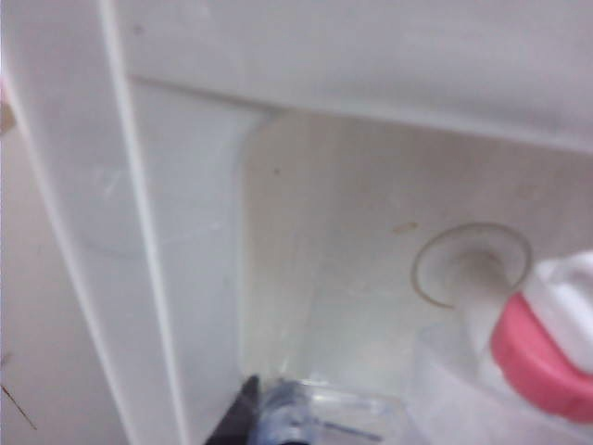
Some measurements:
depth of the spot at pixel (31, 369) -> ~20.1 cm.
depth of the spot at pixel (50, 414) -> ~21.3 cm.
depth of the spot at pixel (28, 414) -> ~21.1 cm.
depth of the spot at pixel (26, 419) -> ~21.1 cm.
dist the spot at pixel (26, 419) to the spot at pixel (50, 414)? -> ~1.2 cm.
